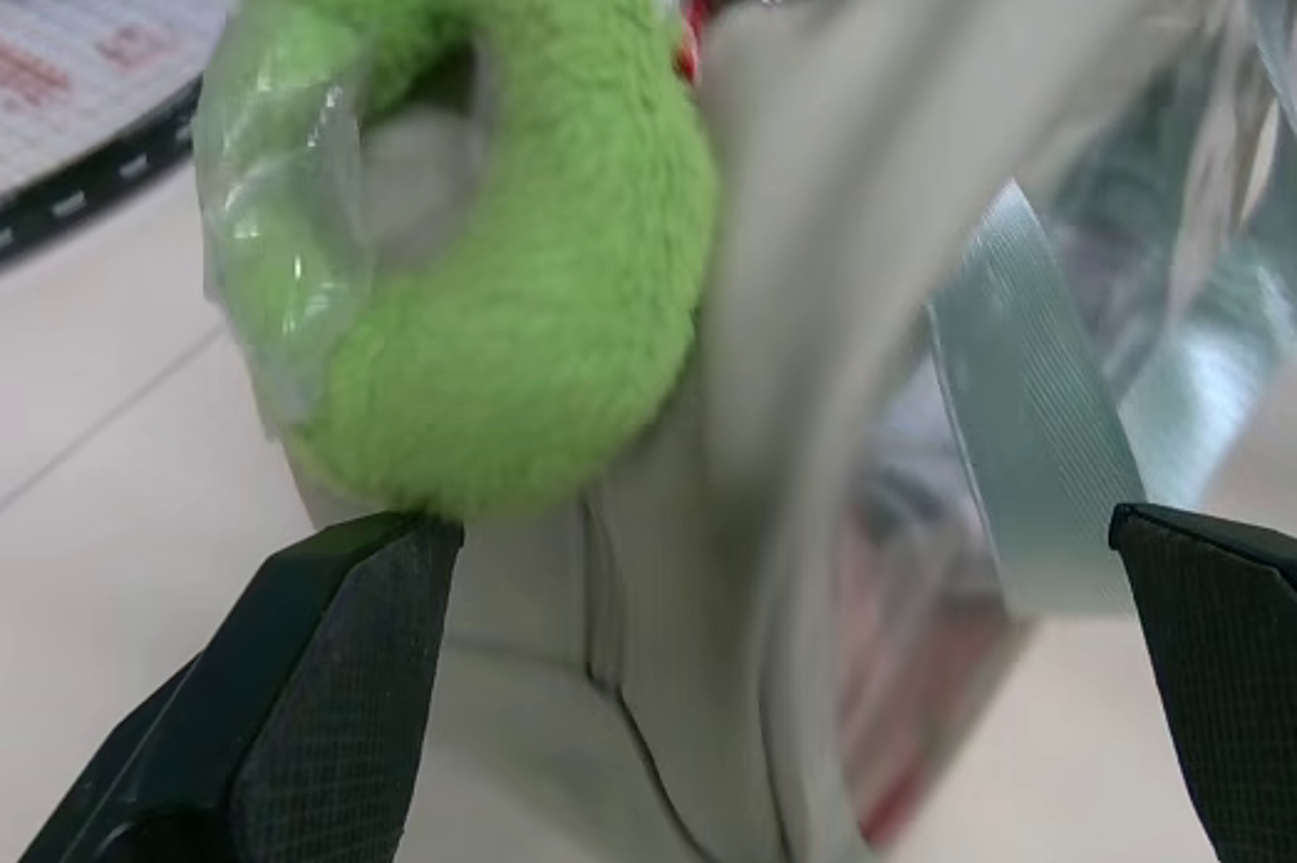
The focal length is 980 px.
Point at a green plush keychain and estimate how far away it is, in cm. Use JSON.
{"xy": [494, 370], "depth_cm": 9.0}
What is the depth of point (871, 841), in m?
0.202
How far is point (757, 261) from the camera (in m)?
0.102
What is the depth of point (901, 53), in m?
0.105
